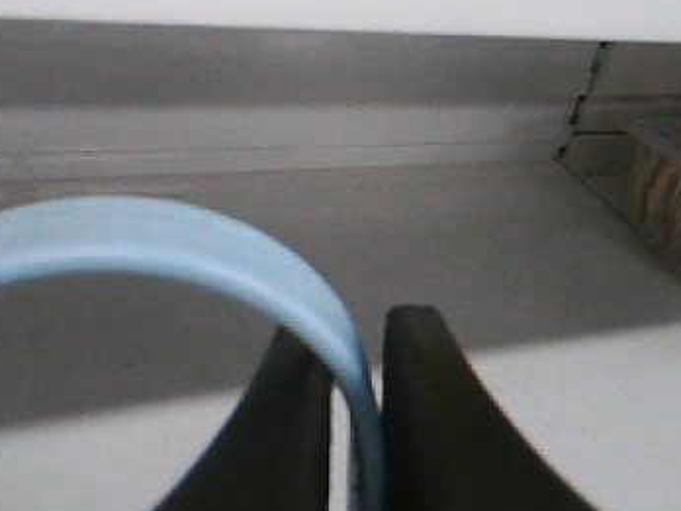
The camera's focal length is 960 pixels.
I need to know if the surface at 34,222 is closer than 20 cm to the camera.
yes

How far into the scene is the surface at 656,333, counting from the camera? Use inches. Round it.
~25 in

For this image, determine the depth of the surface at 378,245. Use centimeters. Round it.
~63 cm

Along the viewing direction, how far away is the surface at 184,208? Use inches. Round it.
~4 in

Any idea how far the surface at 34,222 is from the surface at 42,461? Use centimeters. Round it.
~36 cm

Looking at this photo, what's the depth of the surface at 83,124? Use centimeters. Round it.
~58 cm

